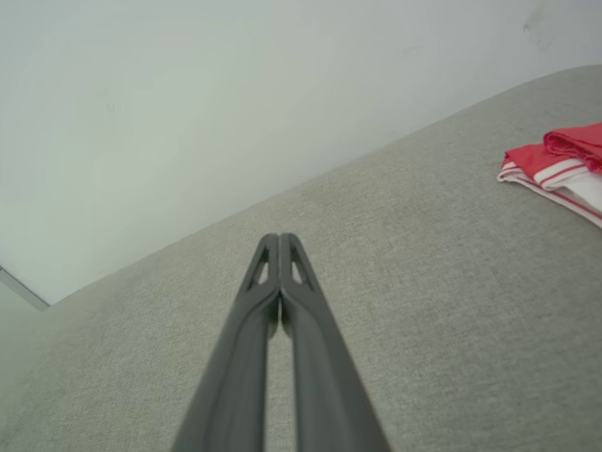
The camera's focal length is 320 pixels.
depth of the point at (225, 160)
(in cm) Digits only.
67.4

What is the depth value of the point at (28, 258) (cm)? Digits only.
85.6

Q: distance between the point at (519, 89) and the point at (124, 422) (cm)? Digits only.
59.0

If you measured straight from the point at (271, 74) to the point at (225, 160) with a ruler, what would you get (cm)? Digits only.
19.9

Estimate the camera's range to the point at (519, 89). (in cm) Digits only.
43.3

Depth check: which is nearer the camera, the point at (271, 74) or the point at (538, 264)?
point at (538, 264)

